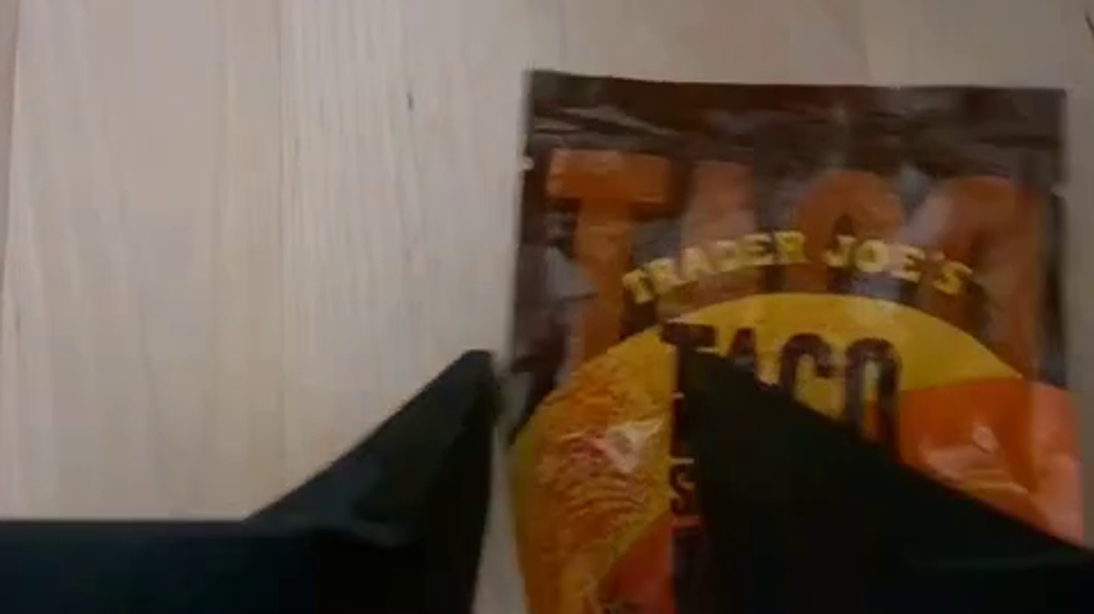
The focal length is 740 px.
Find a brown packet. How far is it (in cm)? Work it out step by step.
Pixel: (805, 229)
Opposite edges: (515, 368), (1063, 368)
Span in pixels = 1063 - 515 = 548 px
Actual span: about 6.9 cm
Depth = focal length * actual span / span in pixels = 740 * 6.9 / 548 = 9.3 cm
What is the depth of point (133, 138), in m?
0.110
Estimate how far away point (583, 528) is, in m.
0.091
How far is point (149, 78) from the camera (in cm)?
11.1
